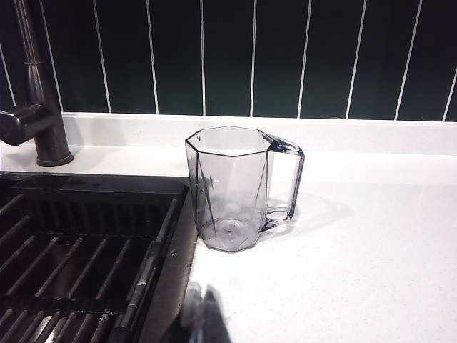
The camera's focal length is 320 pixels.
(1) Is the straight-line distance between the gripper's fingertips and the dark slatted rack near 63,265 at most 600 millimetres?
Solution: yes
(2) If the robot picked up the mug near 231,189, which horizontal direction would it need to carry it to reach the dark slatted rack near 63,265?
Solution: left
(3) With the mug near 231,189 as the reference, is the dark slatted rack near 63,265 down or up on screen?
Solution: down
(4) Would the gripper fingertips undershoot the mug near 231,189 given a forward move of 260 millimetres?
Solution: no
